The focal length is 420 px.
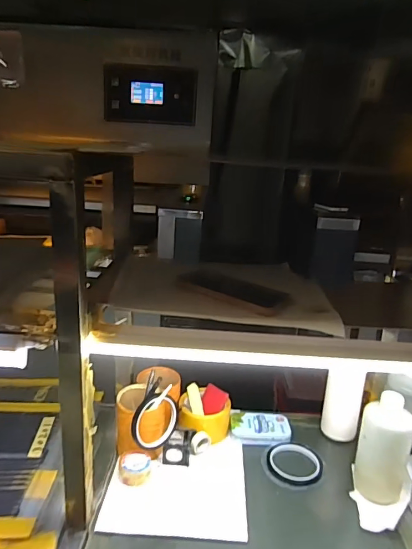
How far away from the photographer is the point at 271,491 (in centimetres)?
68.7

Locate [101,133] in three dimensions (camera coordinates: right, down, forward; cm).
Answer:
(-58.3, -78.4, 234.9)

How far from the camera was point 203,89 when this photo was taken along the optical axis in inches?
89.02

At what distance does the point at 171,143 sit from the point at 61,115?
2.083 feet

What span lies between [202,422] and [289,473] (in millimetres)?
170

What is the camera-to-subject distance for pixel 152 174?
8.223 ft

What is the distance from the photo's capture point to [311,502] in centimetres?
66.6

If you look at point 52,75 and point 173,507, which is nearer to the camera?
point 173,507

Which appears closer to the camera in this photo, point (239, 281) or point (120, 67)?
point (239, 281)

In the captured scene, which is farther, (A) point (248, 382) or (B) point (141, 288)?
(A) point (248, 382)

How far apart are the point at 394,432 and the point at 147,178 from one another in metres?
2.174

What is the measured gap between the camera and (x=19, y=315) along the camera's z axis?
51.0 cm

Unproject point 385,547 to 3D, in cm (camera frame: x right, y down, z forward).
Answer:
(25.2, 38.3, 60.0)

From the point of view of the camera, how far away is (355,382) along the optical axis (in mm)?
791

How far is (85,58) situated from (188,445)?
2144 mm

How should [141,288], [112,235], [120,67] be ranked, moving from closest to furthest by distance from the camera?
[141,288]
[112,235]
[120,67]

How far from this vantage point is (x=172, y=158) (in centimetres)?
243.9

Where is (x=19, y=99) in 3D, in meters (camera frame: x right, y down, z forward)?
(-1.015, -0.956, 2.301)

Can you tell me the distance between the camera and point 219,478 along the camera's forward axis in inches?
27.89

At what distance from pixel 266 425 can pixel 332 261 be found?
1042 millimetres

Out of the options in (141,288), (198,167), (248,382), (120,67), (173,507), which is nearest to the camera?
(141,288)

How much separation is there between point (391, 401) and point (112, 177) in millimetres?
575

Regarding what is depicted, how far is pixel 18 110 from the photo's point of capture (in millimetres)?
2330
